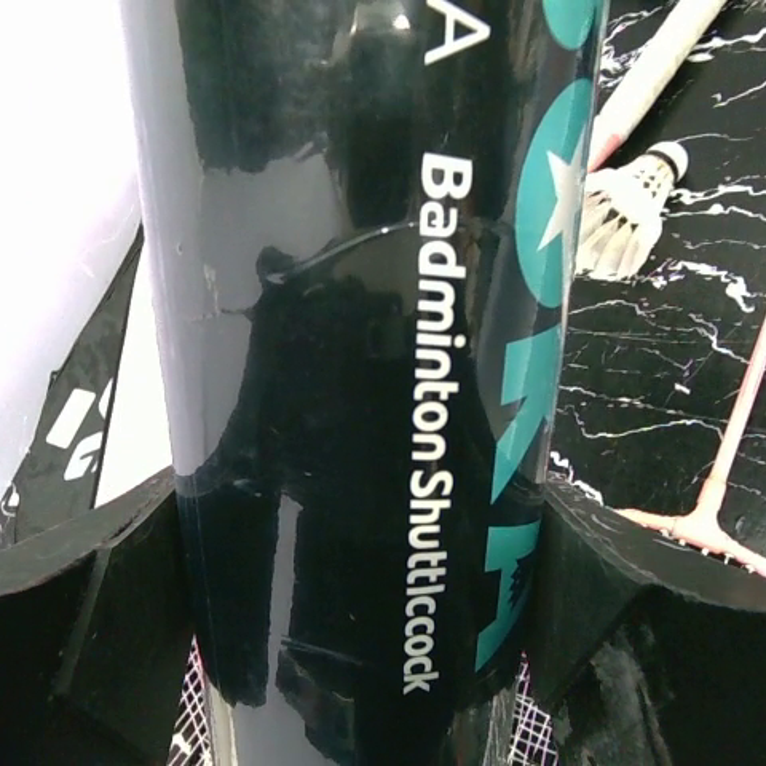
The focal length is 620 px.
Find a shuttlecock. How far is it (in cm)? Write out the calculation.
Position in the image: (624, 198)
Edge pixels: (594, 279), (643, 156)
Size in pixels = sqrt((643 - 594)^2 + (279 - 156)^2) = 132 px
True size ≈ 7.5 cm
Depth = focal length * true size / size in pixels = 620 * 7.5 / 132 = 35.2 cm
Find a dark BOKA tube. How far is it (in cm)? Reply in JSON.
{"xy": [361, 168], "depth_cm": 6.8}
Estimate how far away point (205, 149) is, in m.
0.072
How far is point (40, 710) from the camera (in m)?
0.071
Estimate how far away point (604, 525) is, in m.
0.098
